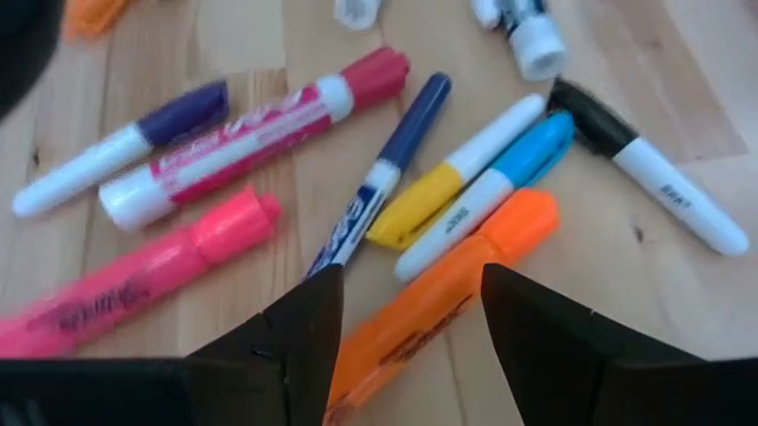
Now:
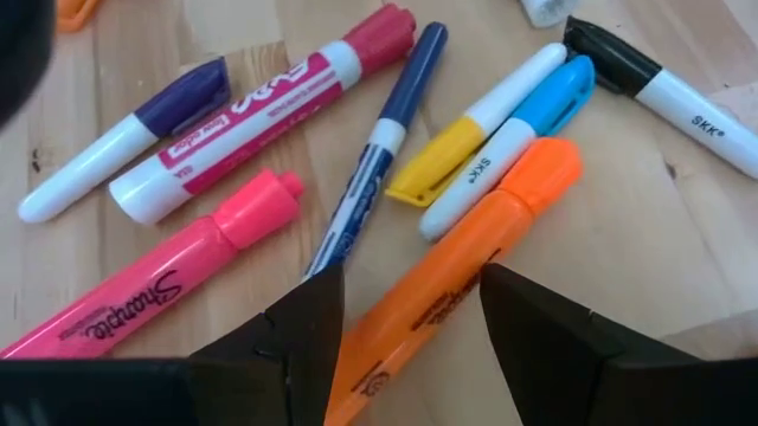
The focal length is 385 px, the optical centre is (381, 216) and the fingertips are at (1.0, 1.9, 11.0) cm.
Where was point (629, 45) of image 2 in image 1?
[610, 108]
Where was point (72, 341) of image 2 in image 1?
[39, 332]
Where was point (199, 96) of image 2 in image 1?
[197, 113]
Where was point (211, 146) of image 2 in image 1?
[199, 162]
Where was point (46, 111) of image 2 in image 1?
[54, 110]
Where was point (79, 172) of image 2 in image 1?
[75, 173]
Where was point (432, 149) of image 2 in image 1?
[413, 193]
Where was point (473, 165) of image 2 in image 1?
[451, 211]
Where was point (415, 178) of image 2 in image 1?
[394, 220]
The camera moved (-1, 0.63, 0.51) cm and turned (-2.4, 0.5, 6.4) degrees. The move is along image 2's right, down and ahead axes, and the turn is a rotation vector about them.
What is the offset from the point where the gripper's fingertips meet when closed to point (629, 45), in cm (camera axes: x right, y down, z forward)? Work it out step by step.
In image 1: (610, 108)
Lens distortion: small
Corrected for the turn = (610, 108) rotated by (2.4, -0.5, -6.4) degrees = (594, 66)
Disparity in x = 594 - 629 = -35 px
Pixels from centre = 594 - 381 = 213 px
Depth = (focal length * move right - pixels from centre * move ahead) / disparity = (385 * (-1) - 213 * 0.51) / (-35) = (-385 - 108.63) / (-35) = -493.63 / (-35) = 14.1 cm
Right of the camera: about 9.2 cm
Down from the camera: about -6.4 cm
From the fingertips = (right, down, depth) - fingertips = (9.2, -6.4, 14.1) - (1.0, 1.9, 11.0) = (8.2, -8.3, 3.1) cm
Would the fingertips close on that exact spot? no
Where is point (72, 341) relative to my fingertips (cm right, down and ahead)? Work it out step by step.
In image 1: (39, 332)
Lens distortion: small
Corrected for the turn = (39, 332) rotated by (2.4, -0.5, -6.4) degrees = (52, 353)
Disparity in x = 52 - 72 = -20 px
Pixels from centre = 52 - 381 = -329 px
Depth = (focal length * move right - pixels from centre * move ahead) / disparity = (385 * (-1) - (-329) * 0.51) / (-20) = (-385 - (-167.79)) / (-20) = -217.21 / (-20) = 10.9 cm
Right of the camera: about -8.9 cm
Down from the camera: about 3.6 cm
From the fingertips = (right, down, depth) - fingertips = (-8.9, 3.6, 10.9) - (1.0, 1.9, 11.0) = (-9.9, 1.7, -0.1) cm
Would the fingertips close on that exact spot? no
